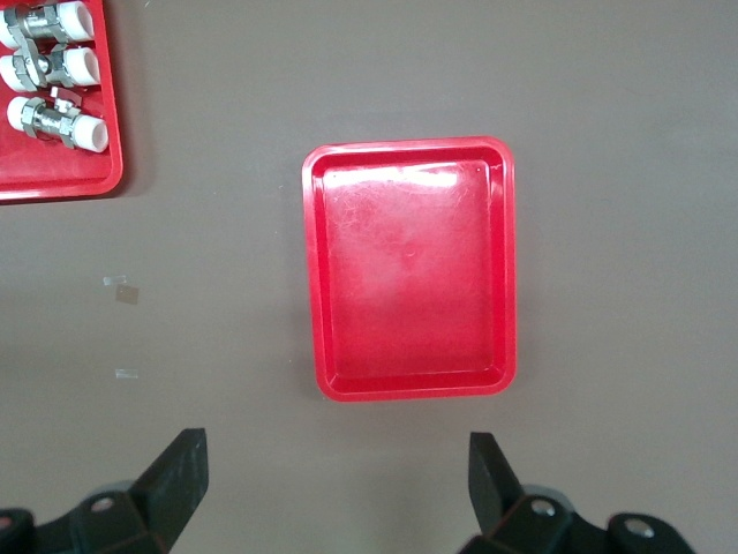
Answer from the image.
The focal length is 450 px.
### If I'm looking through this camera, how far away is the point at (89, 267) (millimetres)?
600 mm from the camera.

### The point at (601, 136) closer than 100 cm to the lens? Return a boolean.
true

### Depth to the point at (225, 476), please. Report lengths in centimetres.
I'd estimate 64.0 cm.

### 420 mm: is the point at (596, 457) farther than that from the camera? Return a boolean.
true

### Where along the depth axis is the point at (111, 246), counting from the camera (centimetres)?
About 59.6 cm.

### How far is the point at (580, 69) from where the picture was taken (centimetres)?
Maybe 56.5 cm.

